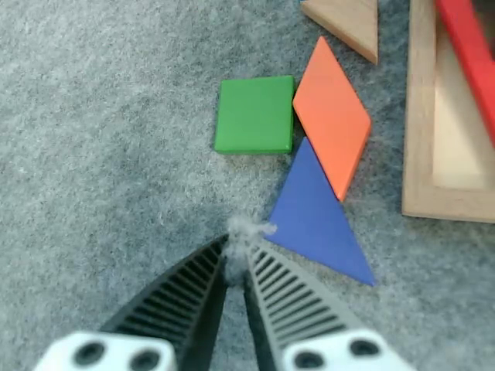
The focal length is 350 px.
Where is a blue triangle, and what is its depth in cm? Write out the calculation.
Location: (308, 216)
Edges: (276, 243), (343, 209)
Apparent span = sqrt((343 - 276)^2 + (243 - 209)^2) = 75 px
True span ≈ 3.0 cm
Depth = focal length * true span / apparent span = 350 * 3.0 / 75 = 14.0 cm
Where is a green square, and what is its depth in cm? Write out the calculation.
Location: (255, 106)
Edges: (218, 114), (292, 114)
Apparent span = 292 - 218 = 74 px
True span ≈ 3.6 cm
Depth = focal length * true span / apparent span = 350 * 3.6 / 74 = 17.0 cm
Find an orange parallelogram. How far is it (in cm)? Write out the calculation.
Location: (334, 117)
Edges: (304, 131), (361, 104)
Apparent span = sqrt((361 - 304)^2 + (131 - 104)^2) = 63 px
True span ≈ 2.5 cm
Depth = focal length * true span / apparent span = 350 * 2.5 / 63 = 13.9 cm
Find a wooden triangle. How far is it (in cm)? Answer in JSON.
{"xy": [351, 19], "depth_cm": 15.2}
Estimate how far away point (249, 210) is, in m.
0.160
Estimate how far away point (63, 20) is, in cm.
23.7
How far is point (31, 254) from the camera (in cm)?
20.1
